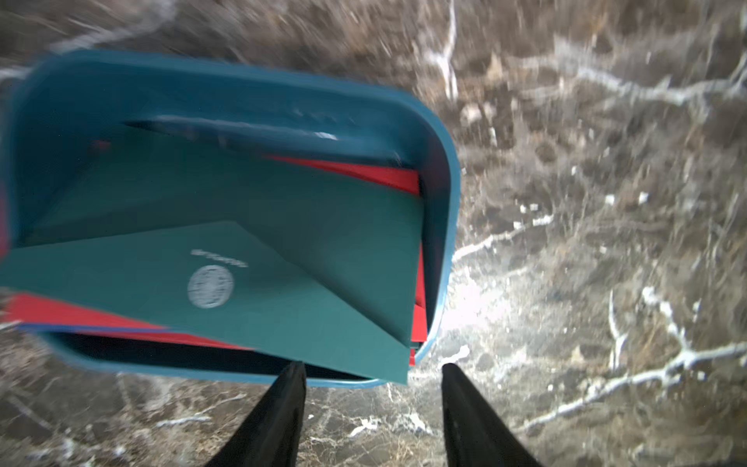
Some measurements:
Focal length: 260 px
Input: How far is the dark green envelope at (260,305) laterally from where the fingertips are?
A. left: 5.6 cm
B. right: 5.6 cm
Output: A
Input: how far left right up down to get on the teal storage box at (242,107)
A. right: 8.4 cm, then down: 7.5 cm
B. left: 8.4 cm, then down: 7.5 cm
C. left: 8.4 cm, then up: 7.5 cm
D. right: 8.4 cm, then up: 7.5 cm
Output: C
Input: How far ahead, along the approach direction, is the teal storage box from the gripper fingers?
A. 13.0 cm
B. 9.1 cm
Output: A
